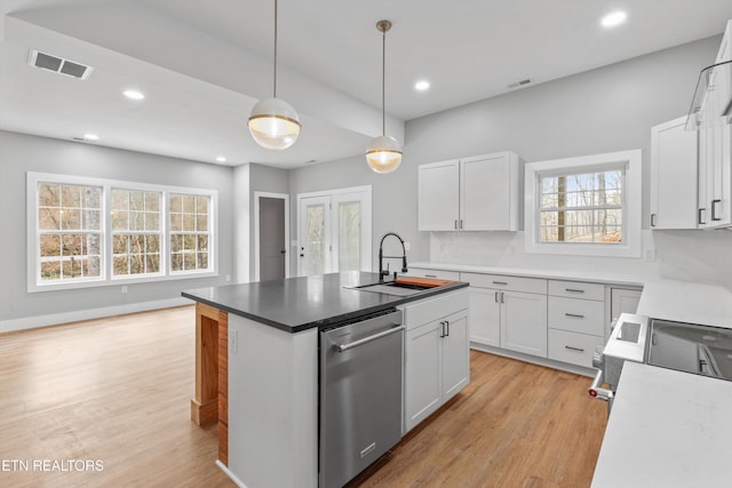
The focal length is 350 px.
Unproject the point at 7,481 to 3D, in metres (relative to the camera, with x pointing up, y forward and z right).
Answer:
(-1.27, 1.85, -1.92)

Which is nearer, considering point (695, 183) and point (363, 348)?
point (363, 348)

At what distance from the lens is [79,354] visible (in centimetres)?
374

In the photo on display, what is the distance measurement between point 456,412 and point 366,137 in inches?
140

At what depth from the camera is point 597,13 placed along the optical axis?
109 inches

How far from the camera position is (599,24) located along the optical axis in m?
2.92

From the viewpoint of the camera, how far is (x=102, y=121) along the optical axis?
4.22 m

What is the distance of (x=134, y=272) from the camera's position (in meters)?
5.80

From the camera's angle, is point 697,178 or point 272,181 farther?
point 272,181

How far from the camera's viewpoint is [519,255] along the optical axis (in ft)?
13.5

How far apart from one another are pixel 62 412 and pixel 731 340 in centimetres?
395

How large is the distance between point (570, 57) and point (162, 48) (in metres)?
3.71

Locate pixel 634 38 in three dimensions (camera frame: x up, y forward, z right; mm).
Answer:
(1842, 3102, 2400)

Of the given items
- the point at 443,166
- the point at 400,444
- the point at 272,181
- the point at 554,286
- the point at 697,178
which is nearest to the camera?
the point at 400,444

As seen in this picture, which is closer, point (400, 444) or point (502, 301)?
point (400, 444)

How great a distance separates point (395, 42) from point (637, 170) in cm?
265

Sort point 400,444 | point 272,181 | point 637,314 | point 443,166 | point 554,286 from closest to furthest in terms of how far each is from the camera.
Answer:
1. point 637,314
2. point 400,444
3. point 554,286
4. point 443,166
5. point 272,181

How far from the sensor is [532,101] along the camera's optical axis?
4055 mm

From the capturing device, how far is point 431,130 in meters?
4.95

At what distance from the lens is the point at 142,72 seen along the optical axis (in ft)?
9.37

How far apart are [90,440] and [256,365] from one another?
1.49 metres

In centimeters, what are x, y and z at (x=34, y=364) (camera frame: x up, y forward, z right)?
(-121, 348, -333)

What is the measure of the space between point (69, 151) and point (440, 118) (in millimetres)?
5428
